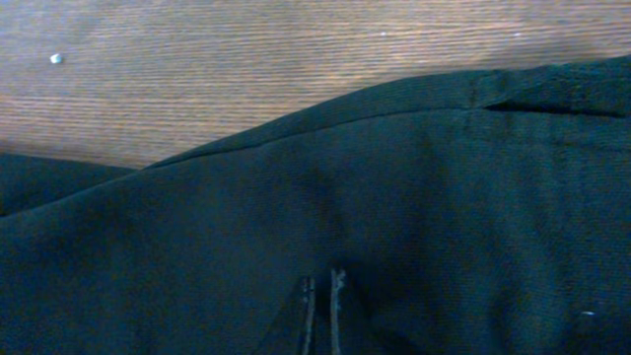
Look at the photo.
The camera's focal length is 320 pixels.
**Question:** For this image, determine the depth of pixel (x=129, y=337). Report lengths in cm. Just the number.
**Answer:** 11.4

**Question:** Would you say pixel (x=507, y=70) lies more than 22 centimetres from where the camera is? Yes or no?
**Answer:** No

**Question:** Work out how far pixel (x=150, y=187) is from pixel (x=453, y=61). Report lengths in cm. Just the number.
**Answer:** 11.8

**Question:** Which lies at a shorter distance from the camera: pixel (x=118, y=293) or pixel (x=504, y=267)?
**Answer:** pixel (x=504, y=267)

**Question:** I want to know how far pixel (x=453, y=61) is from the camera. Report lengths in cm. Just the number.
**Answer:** 11.0

